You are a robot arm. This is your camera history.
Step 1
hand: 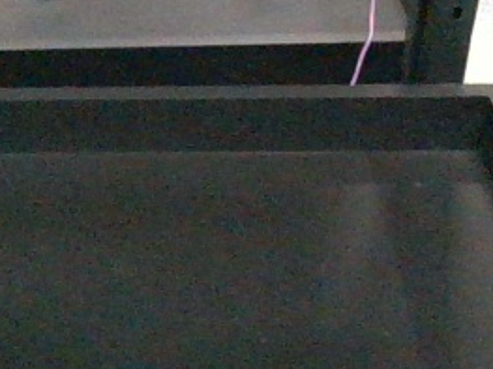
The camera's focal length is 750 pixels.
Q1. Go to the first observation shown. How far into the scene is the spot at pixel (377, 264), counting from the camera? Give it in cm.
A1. approx. 69.3 cm

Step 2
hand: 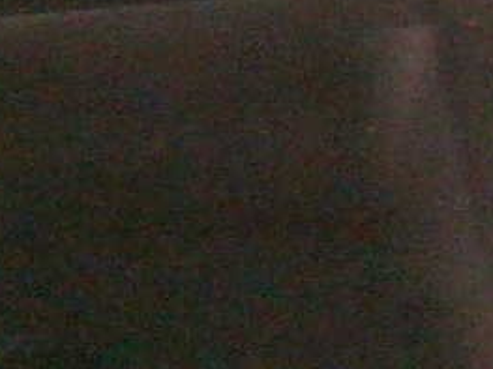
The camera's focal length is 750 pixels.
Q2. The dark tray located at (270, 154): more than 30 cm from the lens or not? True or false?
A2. true

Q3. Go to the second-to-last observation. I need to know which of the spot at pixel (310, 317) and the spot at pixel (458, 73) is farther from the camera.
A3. the spot at pixel (458, 73)

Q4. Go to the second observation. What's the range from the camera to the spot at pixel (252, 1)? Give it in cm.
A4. approx. 75.7 cm

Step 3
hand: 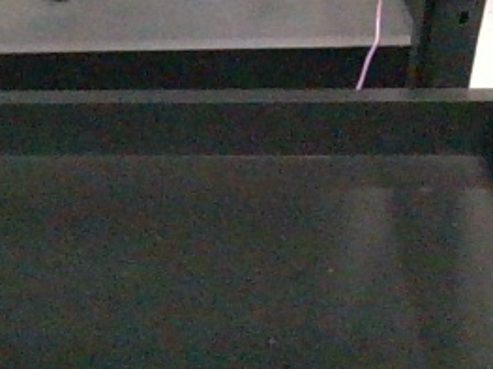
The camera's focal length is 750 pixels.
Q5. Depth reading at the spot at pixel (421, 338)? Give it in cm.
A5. approx. 62.5 cm

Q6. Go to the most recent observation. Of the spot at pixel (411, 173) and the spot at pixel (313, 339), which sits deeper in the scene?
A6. the spot at pixel (411, 173)

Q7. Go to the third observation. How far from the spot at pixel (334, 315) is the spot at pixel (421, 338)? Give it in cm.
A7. approx. 7.2 cm

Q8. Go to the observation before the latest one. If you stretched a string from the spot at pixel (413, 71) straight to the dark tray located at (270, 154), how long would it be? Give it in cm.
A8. approx. 15.9 cm

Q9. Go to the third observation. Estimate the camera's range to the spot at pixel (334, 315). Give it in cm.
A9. approx. 64.3 cm

